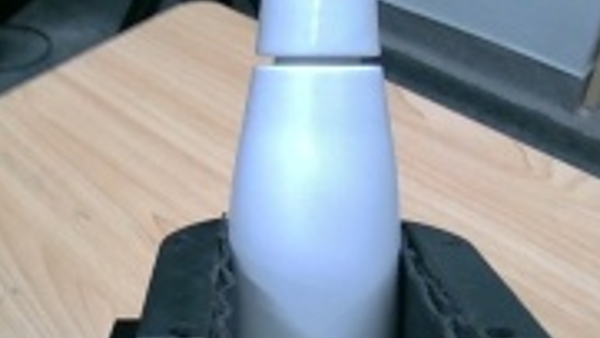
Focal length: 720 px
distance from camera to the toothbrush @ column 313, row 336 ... 90 mm
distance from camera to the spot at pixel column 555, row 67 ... 1383 mm
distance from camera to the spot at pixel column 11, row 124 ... 426 mm
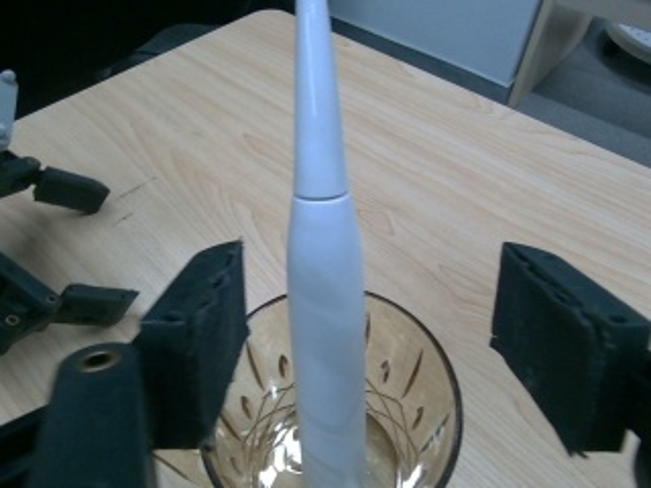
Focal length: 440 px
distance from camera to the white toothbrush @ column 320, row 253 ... 120 mm
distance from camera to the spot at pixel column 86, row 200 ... 295 mm
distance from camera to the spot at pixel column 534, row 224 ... 300 mm
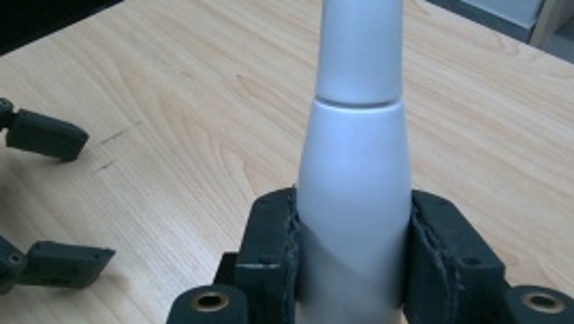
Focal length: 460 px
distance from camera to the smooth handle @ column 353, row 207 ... 87 mm
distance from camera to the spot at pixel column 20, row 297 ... 235 mm
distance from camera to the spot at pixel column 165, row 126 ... 314 mm
